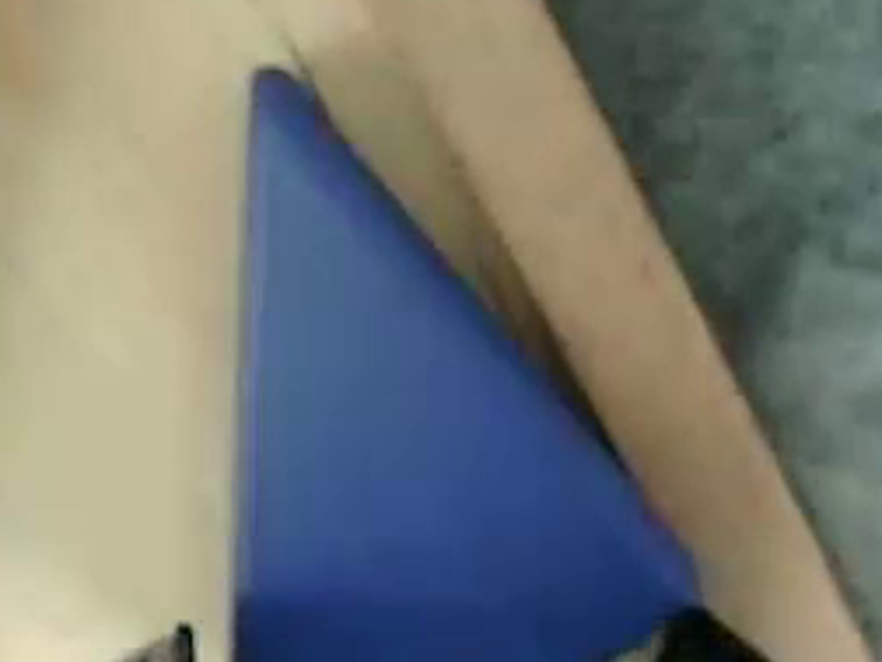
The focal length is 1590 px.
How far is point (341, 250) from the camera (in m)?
0.10
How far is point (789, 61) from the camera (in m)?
0.11
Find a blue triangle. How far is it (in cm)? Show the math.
Location: (453, 551)
Opposite edges: (243, 493), (646, 508)
Apparent span = sqrt((646 - 243)**2 + (508 - 493)**2) = 403 px
Actual span ~ 2.8 cm
Depth = focal length * actual span / apparent span = 1590 * 2.8 / 403 = 11.0 cm
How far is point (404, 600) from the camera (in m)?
0.11
